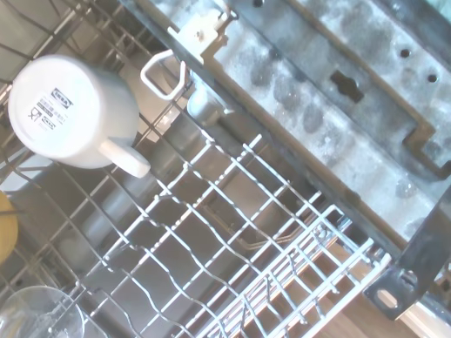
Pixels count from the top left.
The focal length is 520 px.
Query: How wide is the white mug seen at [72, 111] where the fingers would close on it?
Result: 11 cm
